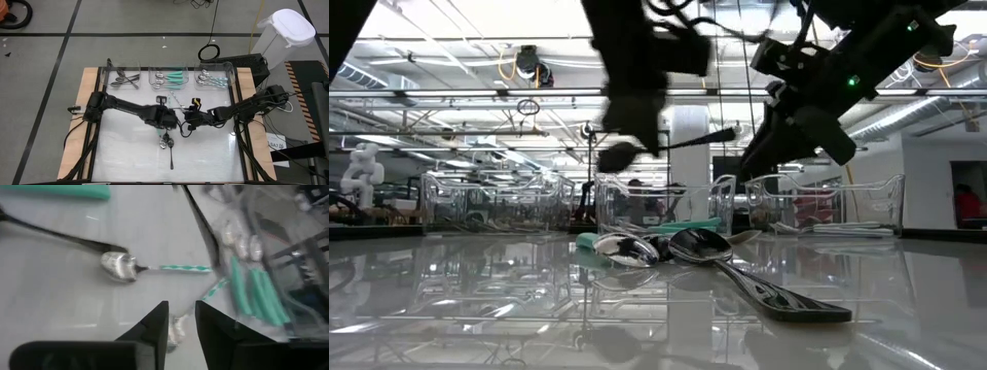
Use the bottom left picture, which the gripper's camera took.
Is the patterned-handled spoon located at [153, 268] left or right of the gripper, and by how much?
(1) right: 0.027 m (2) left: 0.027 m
(2)
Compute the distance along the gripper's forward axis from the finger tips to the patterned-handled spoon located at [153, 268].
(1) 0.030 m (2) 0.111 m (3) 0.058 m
(2)
